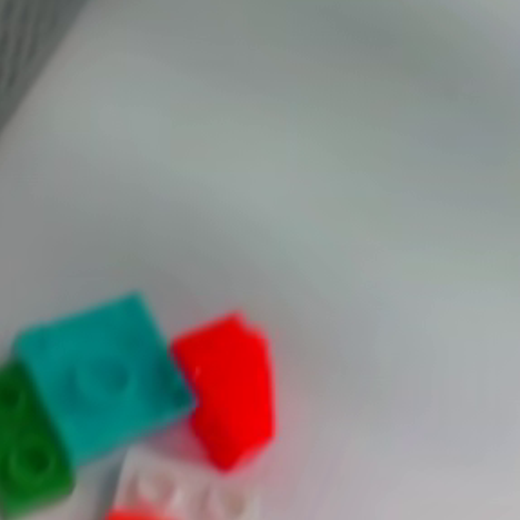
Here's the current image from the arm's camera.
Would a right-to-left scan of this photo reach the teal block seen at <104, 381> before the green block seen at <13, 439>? yes
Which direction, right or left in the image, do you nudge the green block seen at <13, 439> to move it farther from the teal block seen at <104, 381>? left
